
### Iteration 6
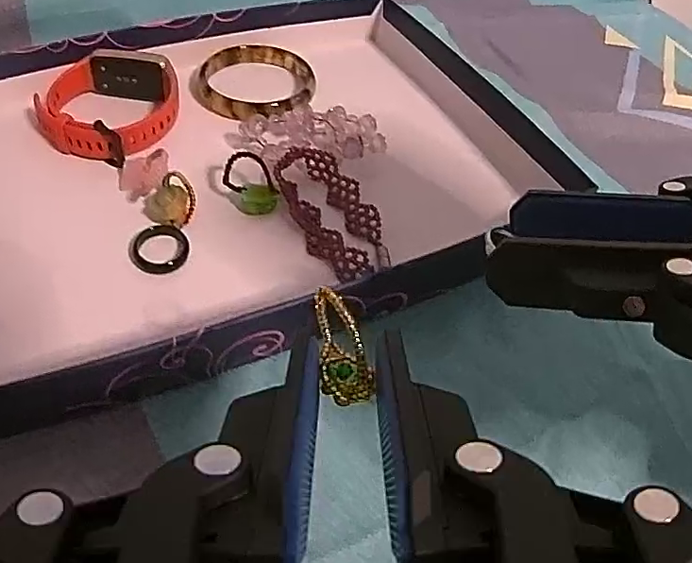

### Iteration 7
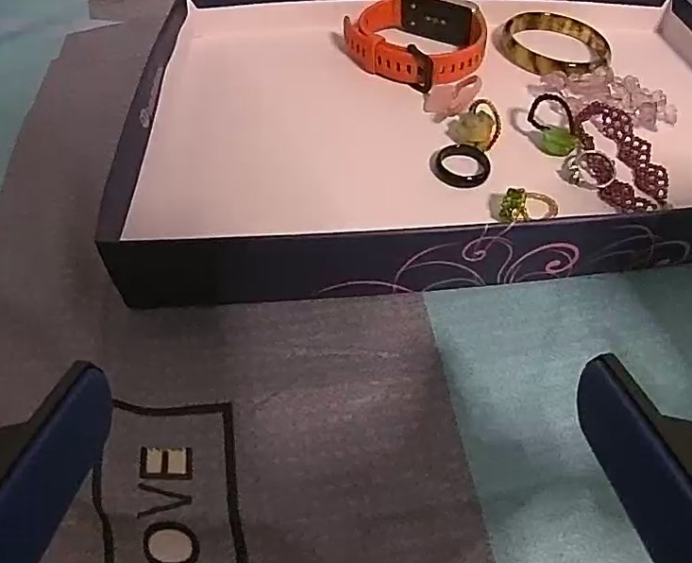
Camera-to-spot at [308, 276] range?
about 7.0 inches
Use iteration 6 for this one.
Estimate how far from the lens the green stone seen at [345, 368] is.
about 5.3 inches
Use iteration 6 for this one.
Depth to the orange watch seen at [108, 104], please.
about 10.6 inches
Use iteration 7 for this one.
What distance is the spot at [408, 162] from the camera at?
about 9.0 inches
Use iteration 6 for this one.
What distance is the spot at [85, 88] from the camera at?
about 10.5 inches
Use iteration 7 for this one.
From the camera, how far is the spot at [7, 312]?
about 7.2 inches
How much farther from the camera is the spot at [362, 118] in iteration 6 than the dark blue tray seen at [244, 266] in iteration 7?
4.1 inches
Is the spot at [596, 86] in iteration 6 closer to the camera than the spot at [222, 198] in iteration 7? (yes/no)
no
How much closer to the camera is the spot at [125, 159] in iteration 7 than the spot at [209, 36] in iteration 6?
3.9 inches
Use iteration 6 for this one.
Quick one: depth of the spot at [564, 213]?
about 6.1 inches
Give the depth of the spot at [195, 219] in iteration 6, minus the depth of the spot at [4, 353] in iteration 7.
2.3 inches
